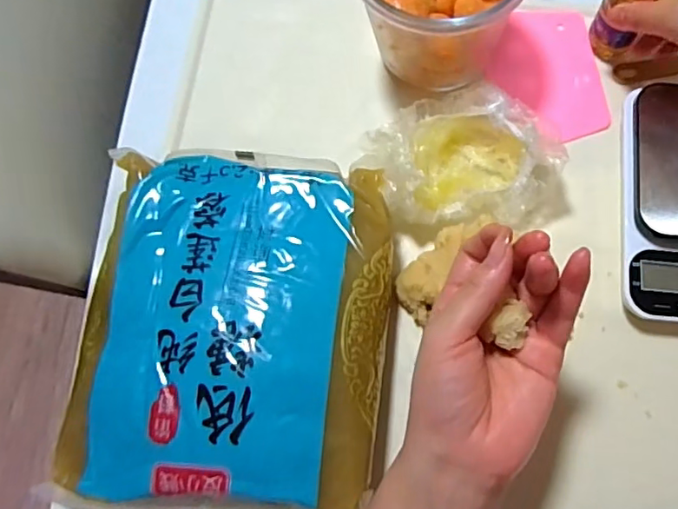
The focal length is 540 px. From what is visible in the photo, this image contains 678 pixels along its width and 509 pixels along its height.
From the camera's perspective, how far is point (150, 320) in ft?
1.18

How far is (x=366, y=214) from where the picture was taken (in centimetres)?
36.7

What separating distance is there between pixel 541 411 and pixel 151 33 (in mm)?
432

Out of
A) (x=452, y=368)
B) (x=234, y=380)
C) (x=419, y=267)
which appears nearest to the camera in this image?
(x=452, y=368)

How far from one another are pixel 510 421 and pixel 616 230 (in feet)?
0.67

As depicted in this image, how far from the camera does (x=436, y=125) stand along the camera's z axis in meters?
0.39

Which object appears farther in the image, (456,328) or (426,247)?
(426,247)

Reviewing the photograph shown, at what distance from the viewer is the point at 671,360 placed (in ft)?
1.16

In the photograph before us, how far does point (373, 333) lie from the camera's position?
1.146 feet

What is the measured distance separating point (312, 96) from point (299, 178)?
0.11 meters

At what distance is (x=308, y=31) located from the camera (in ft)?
1.54

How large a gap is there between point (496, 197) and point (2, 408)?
1.23m

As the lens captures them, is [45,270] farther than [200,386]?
Yes

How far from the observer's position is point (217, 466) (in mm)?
327

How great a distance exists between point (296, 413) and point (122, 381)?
0.11 m

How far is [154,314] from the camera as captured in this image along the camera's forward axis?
361mm

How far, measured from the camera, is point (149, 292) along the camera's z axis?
1.213ft

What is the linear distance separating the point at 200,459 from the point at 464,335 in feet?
0.58

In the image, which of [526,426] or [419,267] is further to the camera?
[419,267]

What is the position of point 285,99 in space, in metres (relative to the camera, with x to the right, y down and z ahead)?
(-0.042, -0.128, 0.462)

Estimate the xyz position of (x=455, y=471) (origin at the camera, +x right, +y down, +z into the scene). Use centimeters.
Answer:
(5.6, 10.4, 25.1)

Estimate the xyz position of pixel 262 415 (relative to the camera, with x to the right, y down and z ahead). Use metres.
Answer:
(-0.043, 0.095, 0.327)

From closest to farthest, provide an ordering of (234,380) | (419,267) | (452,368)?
(452,368), (234,380), (419,267)
